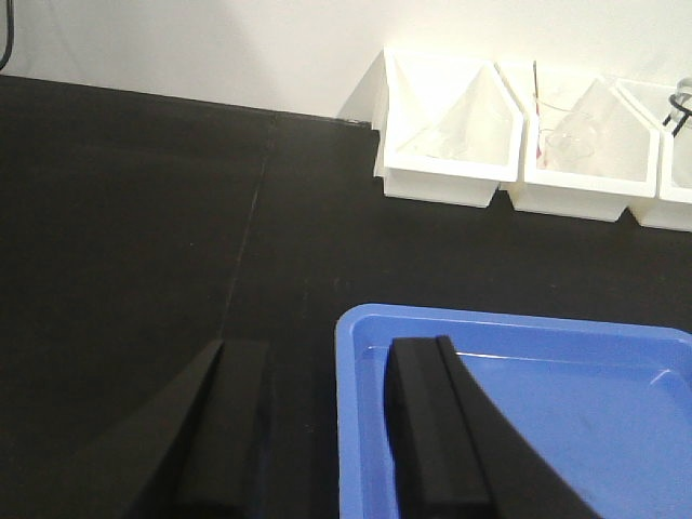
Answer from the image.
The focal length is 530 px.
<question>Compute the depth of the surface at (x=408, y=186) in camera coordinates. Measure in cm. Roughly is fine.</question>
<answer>64cm.</answer>
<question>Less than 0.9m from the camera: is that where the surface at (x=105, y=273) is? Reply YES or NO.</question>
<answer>YES.</answer>
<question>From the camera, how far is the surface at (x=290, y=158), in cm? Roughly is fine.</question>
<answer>70cm.</answer>
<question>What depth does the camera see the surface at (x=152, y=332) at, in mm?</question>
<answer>448mm.</answer>
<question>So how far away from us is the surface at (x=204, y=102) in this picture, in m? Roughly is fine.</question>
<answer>0.80m.</answer>
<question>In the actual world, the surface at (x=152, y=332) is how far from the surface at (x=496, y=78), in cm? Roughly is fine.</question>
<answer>52cm.</answer>
